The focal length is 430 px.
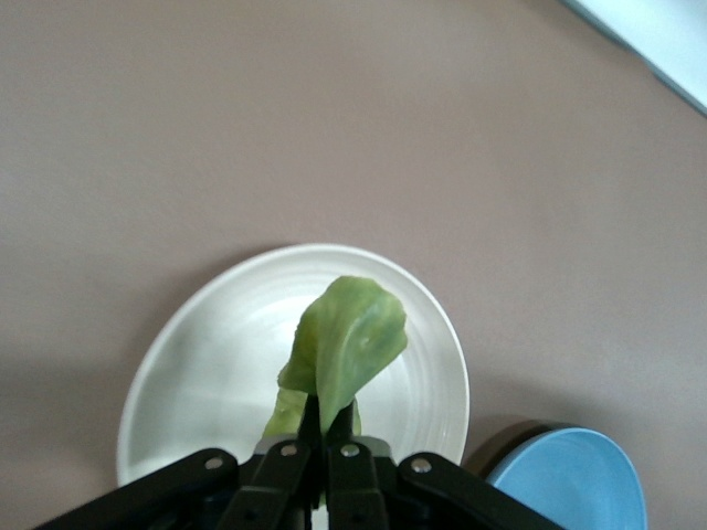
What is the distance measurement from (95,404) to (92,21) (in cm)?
18.8

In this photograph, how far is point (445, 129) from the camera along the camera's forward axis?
0.970 ft

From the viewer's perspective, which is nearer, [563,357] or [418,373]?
[418,373]

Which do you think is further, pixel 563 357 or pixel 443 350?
pixel 563 357

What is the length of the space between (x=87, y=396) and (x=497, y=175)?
290 mm

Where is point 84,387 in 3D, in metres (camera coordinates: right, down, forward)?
(-0.132, 0.057, 0.205)

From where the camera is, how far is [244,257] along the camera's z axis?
0.238 meters

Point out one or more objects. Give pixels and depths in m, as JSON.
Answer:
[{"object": "lettuce", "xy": [345, 350], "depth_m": 0.129}, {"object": "beige plate", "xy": [199, 352], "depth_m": 0.214}, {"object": "blue plate", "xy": [568, 481], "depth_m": 0.331}]

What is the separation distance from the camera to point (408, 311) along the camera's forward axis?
0.264 m

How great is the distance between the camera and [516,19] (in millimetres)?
325

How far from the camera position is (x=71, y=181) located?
8.02 inches

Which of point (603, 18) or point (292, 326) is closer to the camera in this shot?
point (292, 326)

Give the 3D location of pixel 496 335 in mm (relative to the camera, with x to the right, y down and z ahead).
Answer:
(102, 48, 311)

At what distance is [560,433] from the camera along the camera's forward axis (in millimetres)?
304

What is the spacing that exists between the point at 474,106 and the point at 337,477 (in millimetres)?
278

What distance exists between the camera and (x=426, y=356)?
10.66 inches

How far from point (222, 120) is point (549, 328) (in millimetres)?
278

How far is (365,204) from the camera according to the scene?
0.269m
